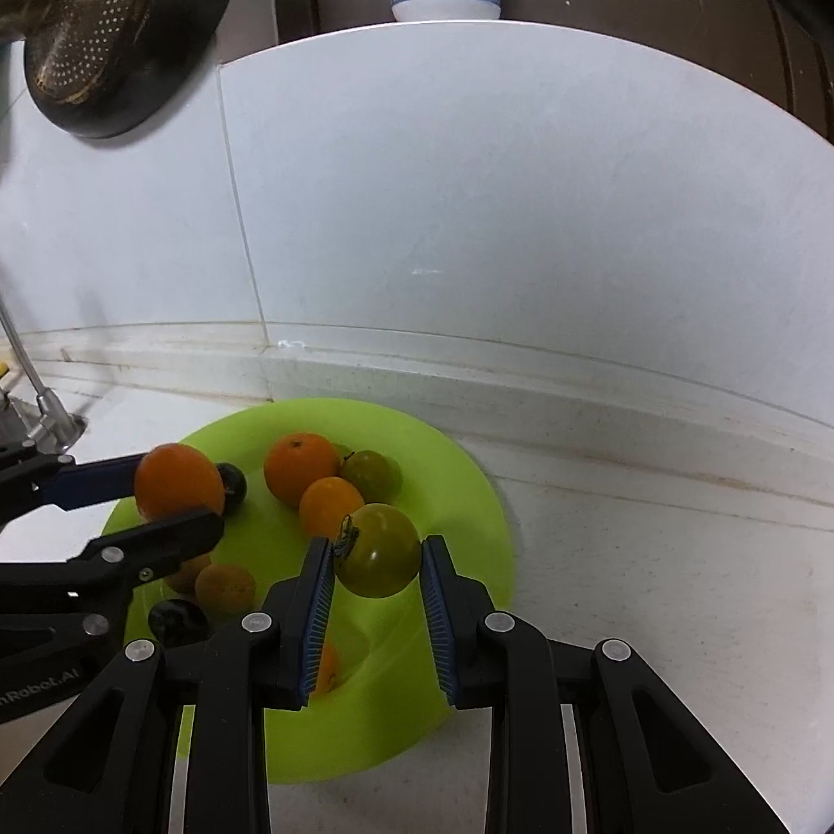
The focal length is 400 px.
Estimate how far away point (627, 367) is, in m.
0.196
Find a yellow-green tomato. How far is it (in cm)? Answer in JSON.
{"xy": [379, 549], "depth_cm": 10.9}
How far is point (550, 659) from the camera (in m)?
0.061
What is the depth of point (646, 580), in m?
0.163
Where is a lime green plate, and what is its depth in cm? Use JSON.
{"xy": [468, 488], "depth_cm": 19.7}
